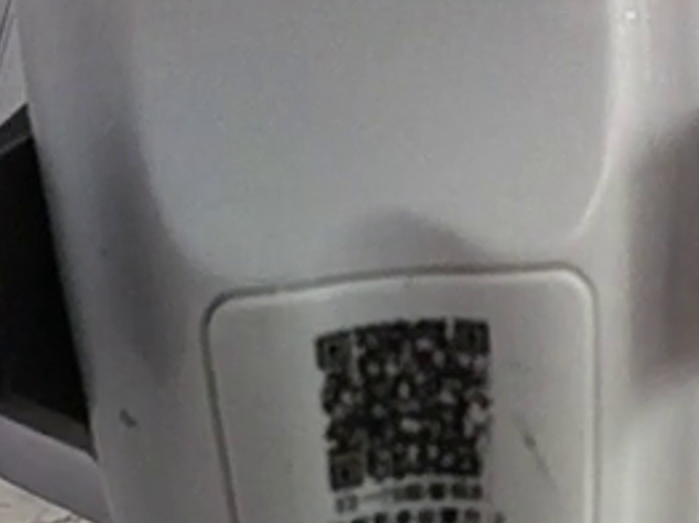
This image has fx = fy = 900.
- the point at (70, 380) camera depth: 65 mm
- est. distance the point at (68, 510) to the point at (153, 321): 816 mm
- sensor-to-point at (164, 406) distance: 60 mm
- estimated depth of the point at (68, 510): 800 mm
